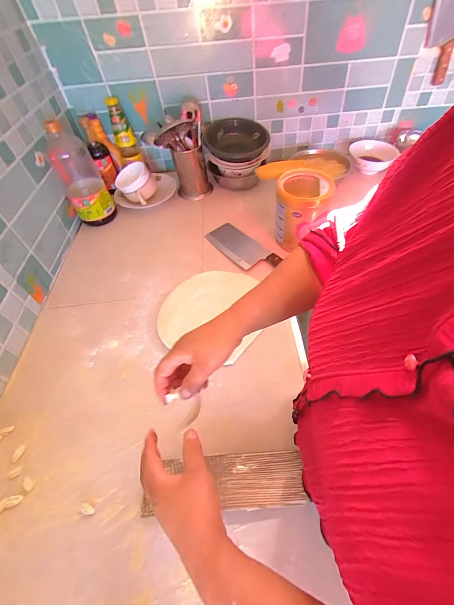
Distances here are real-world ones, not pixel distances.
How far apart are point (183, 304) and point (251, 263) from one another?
0.193 m

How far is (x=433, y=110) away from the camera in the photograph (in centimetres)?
78.1

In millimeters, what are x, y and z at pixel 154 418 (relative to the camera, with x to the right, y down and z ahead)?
(-124, 196, 545)

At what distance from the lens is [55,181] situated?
764 mm

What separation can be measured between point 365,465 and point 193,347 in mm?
207

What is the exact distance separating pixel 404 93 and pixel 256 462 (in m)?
1.052

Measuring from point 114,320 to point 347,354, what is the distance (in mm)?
551

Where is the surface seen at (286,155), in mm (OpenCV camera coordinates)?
(213, -527, 913)

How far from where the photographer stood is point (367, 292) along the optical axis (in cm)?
23.3

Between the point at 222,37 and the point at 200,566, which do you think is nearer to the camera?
the point at 200,566

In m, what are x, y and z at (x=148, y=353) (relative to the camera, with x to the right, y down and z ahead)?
(-0.155, 0.096, 0.613)

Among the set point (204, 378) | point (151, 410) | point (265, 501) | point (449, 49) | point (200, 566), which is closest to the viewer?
point (200, 566)

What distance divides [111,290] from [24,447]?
1.073 feet

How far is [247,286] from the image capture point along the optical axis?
0.657m

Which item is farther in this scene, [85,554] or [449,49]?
[449,49]

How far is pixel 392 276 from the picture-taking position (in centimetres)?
21.1

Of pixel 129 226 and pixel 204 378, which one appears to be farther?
pixel 129 226

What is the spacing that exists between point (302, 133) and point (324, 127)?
0.076m

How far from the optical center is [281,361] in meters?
0.562

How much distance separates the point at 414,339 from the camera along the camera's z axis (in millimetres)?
199

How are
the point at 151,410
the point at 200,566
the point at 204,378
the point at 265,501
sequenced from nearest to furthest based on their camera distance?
1. the point at 200,566
2. the point at 204,378
3. the point at 265,501
4. the point at 151,410

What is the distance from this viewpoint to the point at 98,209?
0.822 m

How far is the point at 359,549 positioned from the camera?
0.661ft
